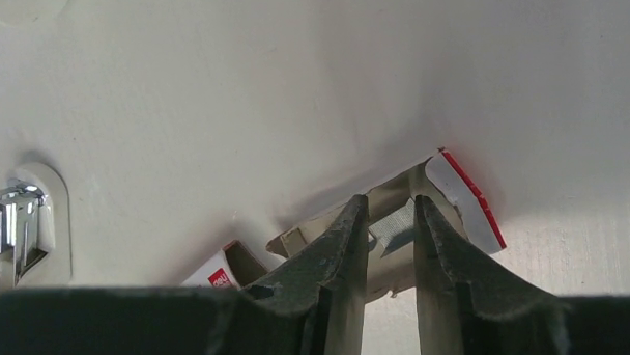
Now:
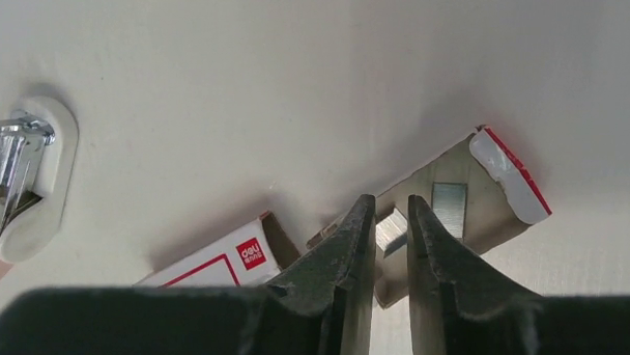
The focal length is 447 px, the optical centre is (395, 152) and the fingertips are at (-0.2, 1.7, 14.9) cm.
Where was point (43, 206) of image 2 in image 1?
[49, 260]
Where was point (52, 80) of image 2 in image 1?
[36, 146]
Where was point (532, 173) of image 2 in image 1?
[486, 199]
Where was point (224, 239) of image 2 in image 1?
[199, 271]
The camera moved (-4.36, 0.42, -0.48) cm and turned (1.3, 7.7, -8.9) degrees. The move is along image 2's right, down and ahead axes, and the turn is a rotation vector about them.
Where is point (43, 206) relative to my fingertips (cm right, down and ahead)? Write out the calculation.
Same point in image 1: (49, 260)
Lens distortion: small
With the camera's turn undone = (49, 260) rotated by (-1.3, -7.7, 8.9) degrees = (-77, 218)
Parallax in x = -77 - 43 = -120 px
Pixels from centre = -77 - 395 = -472 px
Depth = (focal length × move right - pixels from centre × move ahead) / parallax = (447 × (-4.36) - (-472) × (-0.48)) / (-120) = (-1948.92 - 226.56) / (-120) = -2175.48 / (-120) = 18.1 cm
Right of the camera ≈ -14.5 cm
Down from the camera ≈ 2.2 cm
Offset = (right, down, depth) - fingertips = (-14.5, 2.2, 18.1) - (-0.2, 1.7, 14.9) = (-14.3, 0.5, 3.2) cm
Between the fingers? no
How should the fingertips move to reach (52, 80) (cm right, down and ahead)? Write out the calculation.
Same point in image 1: (36, 146)
Lens distortion: small
With the camera's turn undone = (36, 146) rotated by (-1.3, -7.7, 8.9) degrees = (-69, 88)
Parallax in x = -69 - 52 = -121 px
Pixels from centre = -69 - 395 = -464 px
Depth = (focal length × move right - pixels from centre × move ahead) / parallax = (447 × (-4.36) - (-464) × (-0.48)) / (-121) = (-1948.92 - 222.72) / (-121) = -2171.64 / (-121) = 17.9 cm
Right of the camera ≈ -13.9 cm
Down from the camera ≈ -2.9 cm
Offset = (right, down, depth) - fingertips = (-13.9, -2.9, 17.9) - (-0.2, 1.7, 14.9) = (-13.7, -4.6, 3.0) cm
Between the fingers? no
